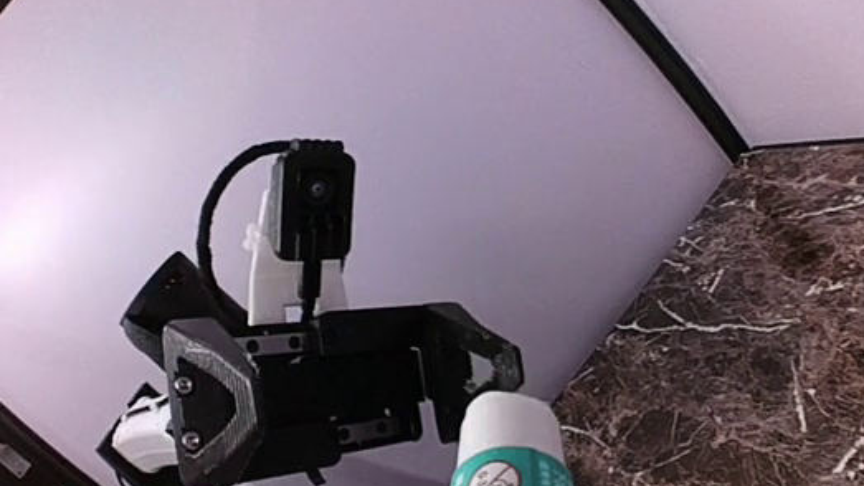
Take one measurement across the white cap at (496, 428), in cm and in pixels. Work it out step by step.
True span ≈ 2.0 cm
Endpoints: (461, 428), (559, 428)
Span in pixels = 559 − 461 = 98 px
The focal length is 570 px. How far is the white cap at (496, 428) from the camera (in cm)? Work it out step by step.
Distance from the camera = focal length × true span ÷ span in pixels = 570 × 2.0 ÷ 98 = 11.6 cm
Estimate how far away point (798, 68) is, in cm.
63.5
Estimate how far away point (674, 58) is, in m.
0.80
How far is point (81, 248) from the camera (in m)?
0.56
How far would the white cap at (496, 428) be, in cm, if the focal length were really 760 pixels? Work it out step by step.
Distance from the camera = focal length × true span ÷ span in pixels = 760 × 2.0 ÷ 98 = 15.5 cm
